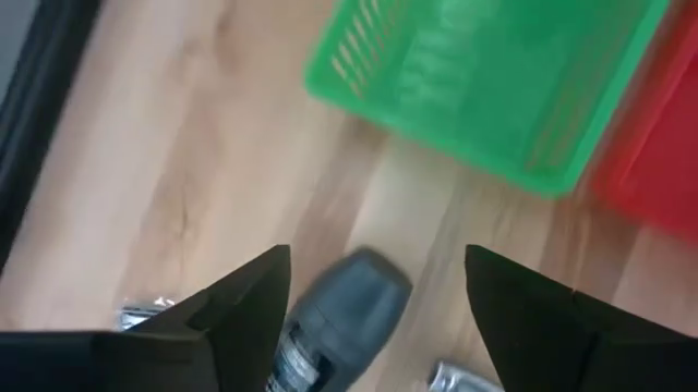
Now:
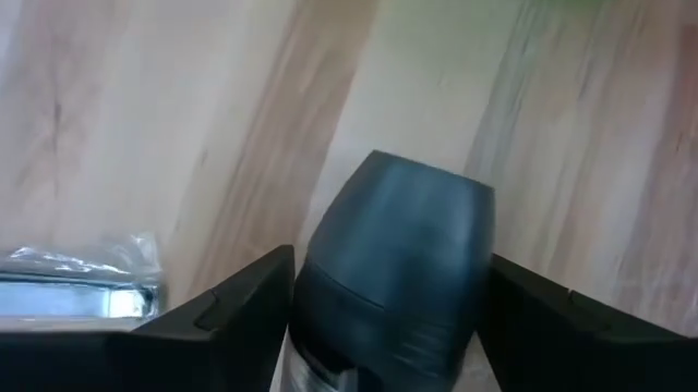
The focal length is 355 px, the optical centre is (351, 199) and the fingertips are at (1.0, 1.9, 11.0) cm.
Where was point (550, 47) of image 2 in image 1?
[476, 204]
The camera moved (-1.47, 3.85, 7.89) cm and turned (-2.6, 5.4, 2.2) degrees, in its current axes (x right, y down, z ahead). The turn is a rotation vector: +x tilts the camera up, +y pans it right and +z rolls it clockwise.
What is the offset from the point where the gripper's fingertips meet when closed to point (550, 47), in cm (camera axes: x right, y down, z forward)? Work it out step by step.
Match in image 1: (476, 204)
Lens distortion: small
Corrected for the turn = (476, 204) rotated by (2.6, -5.4, -2.2) degrees = (439, 184)
Disparity in y = 184 - 47 = 137 px
Pixels from centre = 184 - 199 = -15 px
Depth = (focal length * move down - pixels from centre * move ahead) / disparity = (355 * 3.85 - (-15) * 7.89) / 137 = (1366.75 - (-118.35)) / 137 = 1485.1 / 137 = 10.8 cm
Right of the camera = (x - centre x) * depth / focal length = (550 - 351) * 10.8 / 355 = 6.1 cm
Down from the camera = (y - centre y) * depth / focal length = (47 - 199) * 10.8 / 355 = -4.6 cm
Offset = (right, down, depth) - fingertips = (6.1, -4.6, 10.8) - (1.0, 1.9, 11.0) = (5.1, -6.5, -0.2) cm
Between the fingers? no
